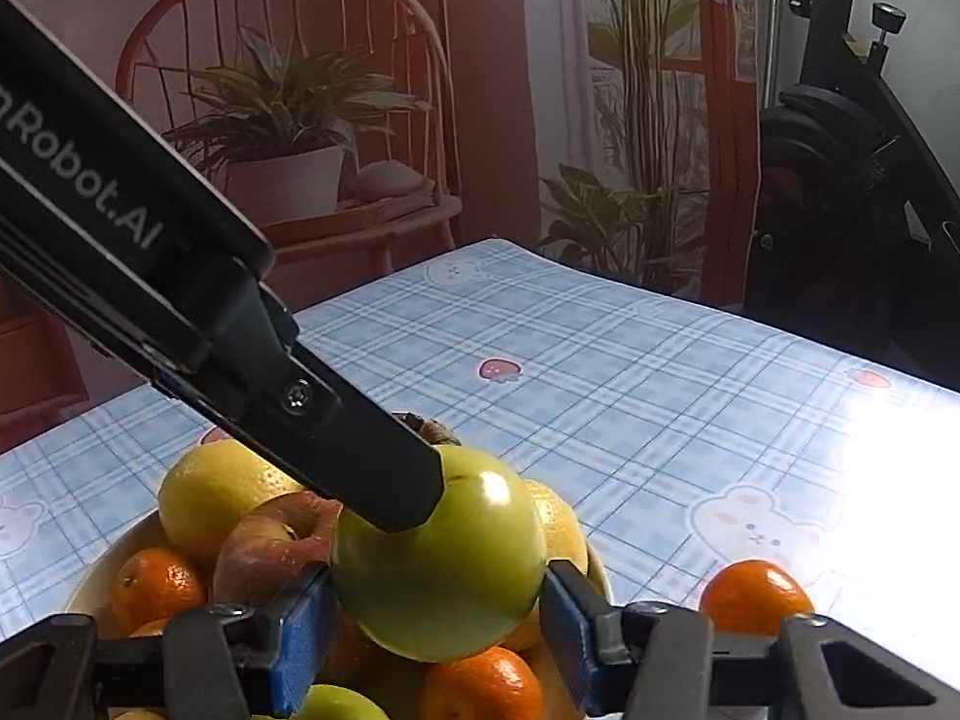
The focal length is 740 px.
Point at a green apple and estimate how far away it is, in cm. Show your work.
Pixel: (440, 590)
Opposite edges: (356, 621), (531, 499)
Span in pixels = sqrt((531 - 356)**2 + (621 - 499)**2) = 213 px
Physical span ~ 3.8 cm
Depth = focal length * physical span / span in pixels = 740 * 3.8 / 213 = 13.2 cm
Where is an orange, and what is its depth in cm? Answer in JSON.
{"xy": [478, 708], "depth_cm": 16.9}
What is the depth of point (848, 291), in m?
0.98
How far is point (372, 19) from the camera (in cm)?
77.6
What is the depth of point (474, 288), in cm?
52.1
